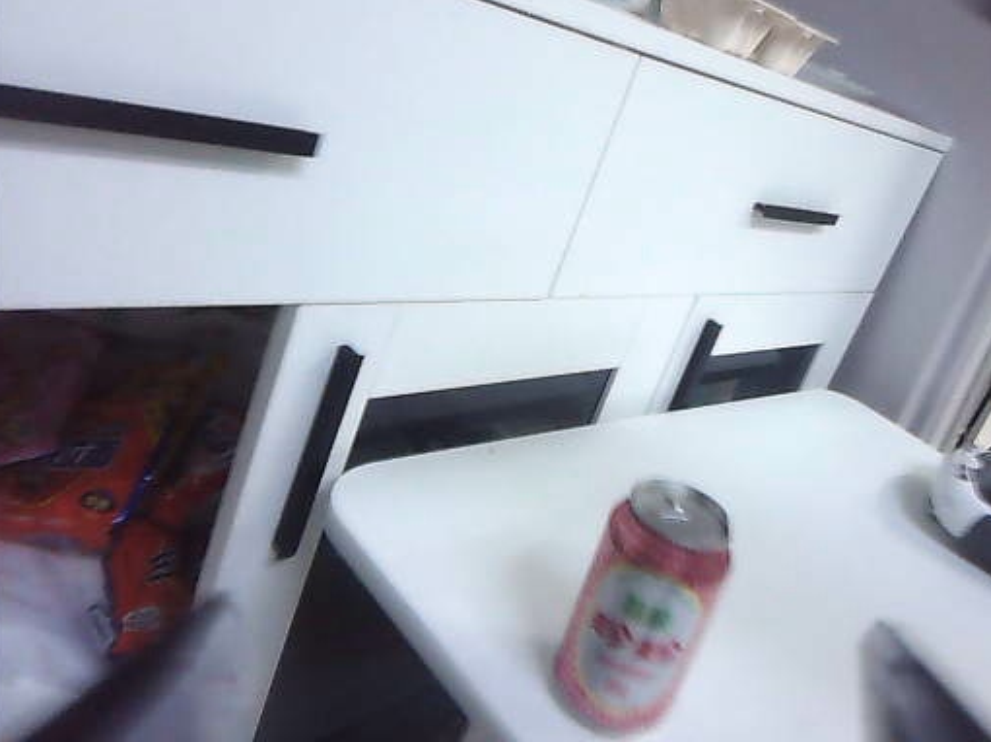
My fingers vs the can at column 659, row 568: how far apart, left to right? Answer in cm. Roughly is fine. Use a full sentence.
Centering the tool tip on the can at column 659, row 568 calls for a sideways translation of 2 cm to the right.
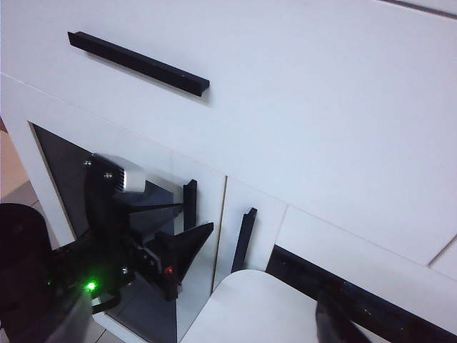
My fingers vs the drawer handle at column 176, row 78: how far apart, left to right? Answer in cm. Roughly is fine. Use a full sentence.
Centering the tool tip on the drawer handle at column 176, row 78 calls for a sideways translation of 4 cm to the left.
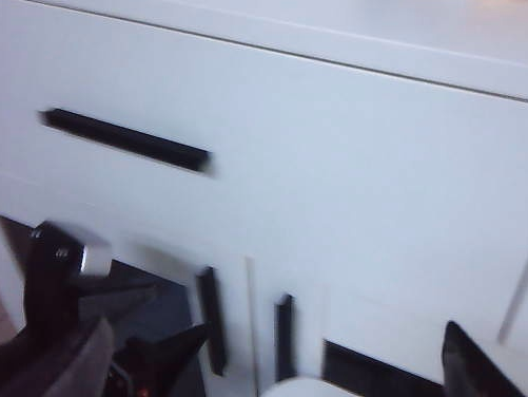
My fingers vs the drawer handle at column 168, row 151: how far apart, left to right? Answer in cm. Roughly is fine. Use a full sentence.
Centering the tool tip on the drawer handle at column 168, row 151 calls for a sideways translation of 11 cm to the left.
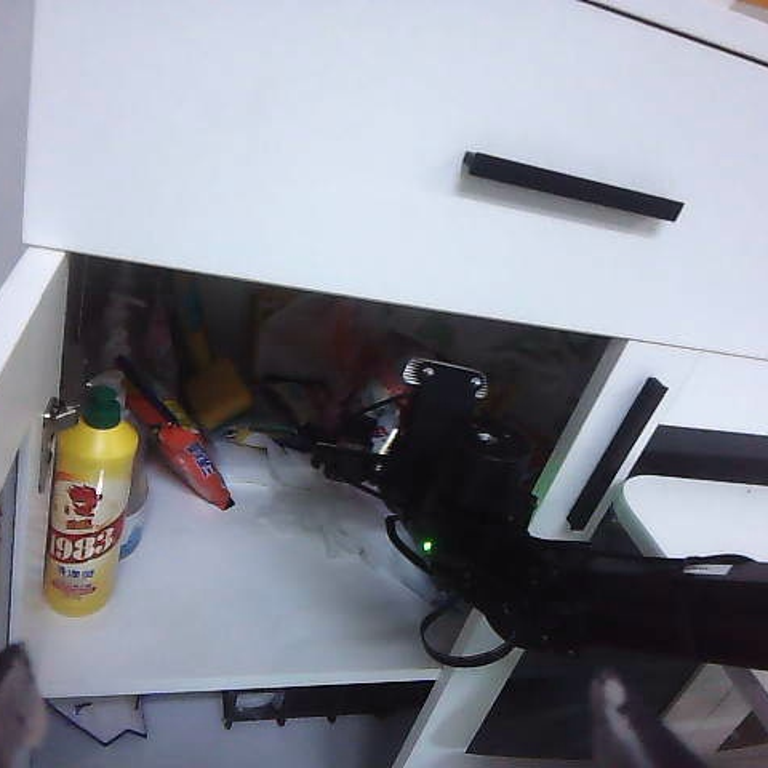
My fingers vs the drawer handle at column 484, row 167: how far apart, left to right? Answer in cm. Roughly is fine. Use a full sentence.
Centering the tool tip on the drawer handle at column 484, row 167 calls for a sideways translation of 7 cm to the right.
